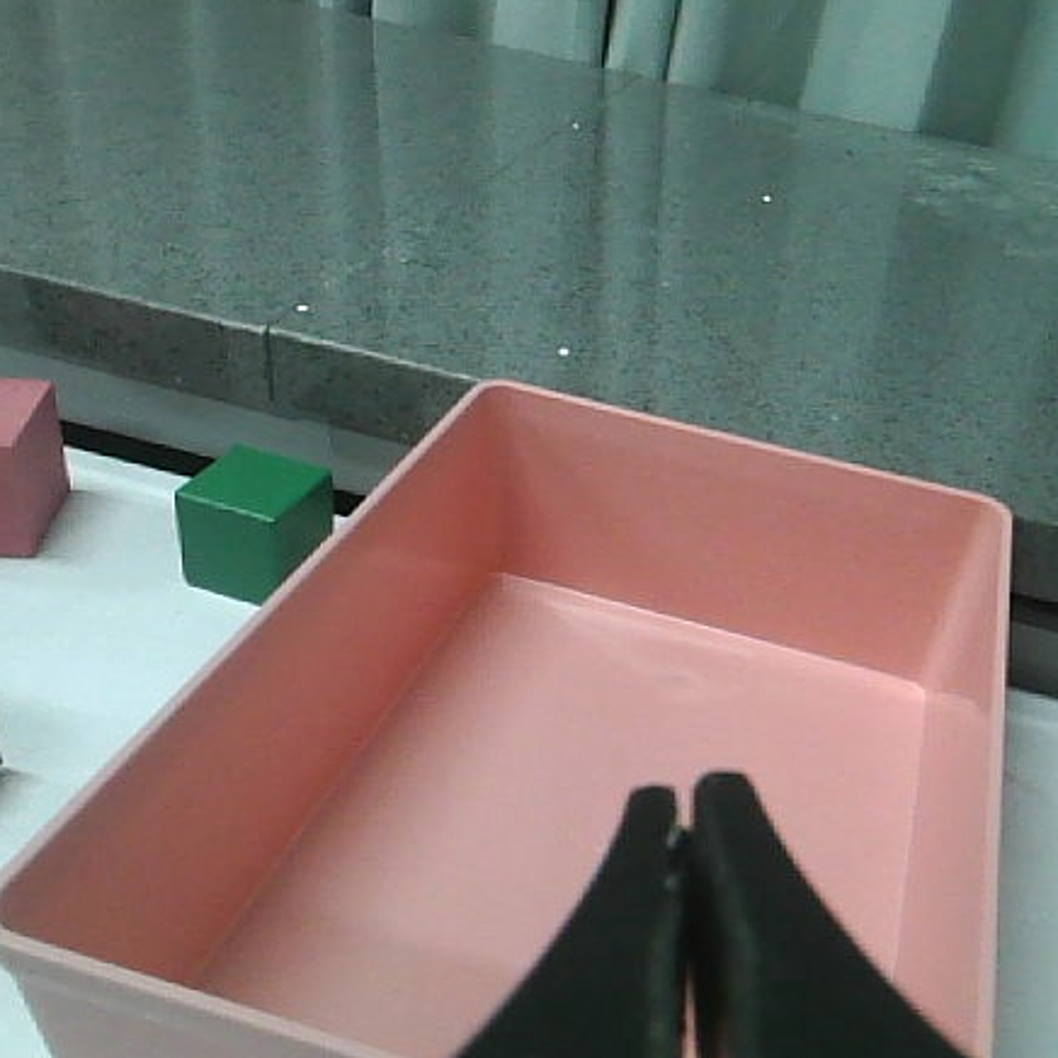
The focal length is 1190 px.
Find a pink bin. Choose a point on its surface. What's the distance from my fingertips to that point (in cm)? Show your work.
Where the fingertips would meet: at (711, 872), depth: about 11.7 cm
Pink bin: at (588, 603), depth: about 56.9 cm
Forward = object depth - fingertip depth = 56.9 - 11.7 = 45.2 cm
Right of the fingertips: about -4.7 cm
Down from the fingertips: about -0.4 cm
Distance = sqrt(forward^2 + right^2 + down^2) = sqrt(45.2^2 + (-4.7)^2 + (-0.4)^2) = 45.4 cm
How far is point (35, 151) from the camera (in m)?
0.704
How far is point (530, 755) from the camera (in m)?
0.479
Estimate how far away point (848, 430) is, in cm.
56.2
